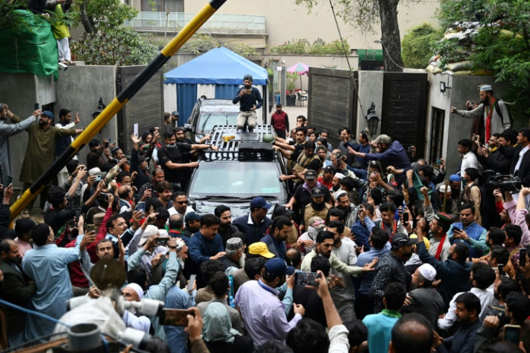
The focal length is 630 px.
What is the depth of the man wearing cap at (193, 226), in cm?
782.4
